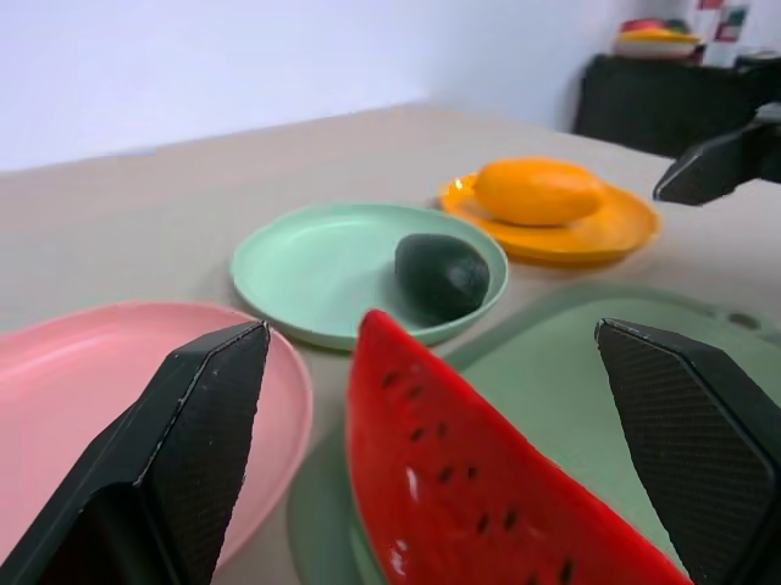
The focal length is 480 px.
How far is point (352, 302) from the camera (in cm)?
32.8
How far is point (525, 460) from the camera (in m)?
0.125
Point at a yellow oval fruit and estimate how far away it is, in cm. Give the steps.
Position in the image: (527, 191)
Edge pixels: (475, 192), (603, 192)
Apparent size = 603 - 475 = 128 px
Physical size ~ 10.8 cm
Depth = focal length * physical size / apparent size = 480 * 10.8 / 128 = 40.5 cm
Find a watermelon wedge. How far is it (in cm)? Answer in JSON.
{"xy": [465, 506], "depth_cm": 13.9}
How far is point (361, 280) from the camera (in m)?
0.350
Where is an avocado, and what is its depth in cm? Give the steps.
Position in the image: (443, 274)
Edge pixels: (395, 252), (483, 297)
Apparent size = sqrt((483 - 395)**2 + (297 - 252)**2) = 99 px
Physical size ~ 6.3 cm
Depth = focal length * physical size / apparent size = 480 * 6.3 / 99 = 30.5 cm
